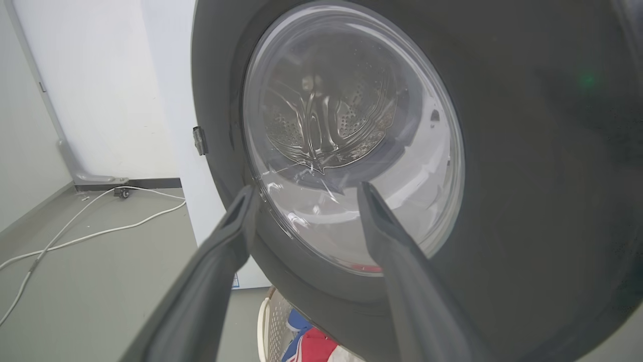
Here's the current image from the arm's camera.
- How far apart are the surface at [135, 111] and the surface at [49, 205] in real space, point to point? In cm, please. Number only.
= 49.2
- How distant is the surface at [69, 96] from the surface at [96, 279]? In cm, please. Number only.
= 68.5
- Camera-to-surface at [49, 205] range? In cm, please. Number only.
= 89.8
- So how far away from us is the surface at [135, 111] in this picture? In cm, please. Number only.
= 93.1
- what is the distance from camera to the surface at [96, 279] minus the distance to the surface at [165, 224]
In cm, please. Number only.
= -21.7
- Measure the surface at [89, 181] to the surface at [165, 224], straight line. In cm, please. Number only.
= 44.6
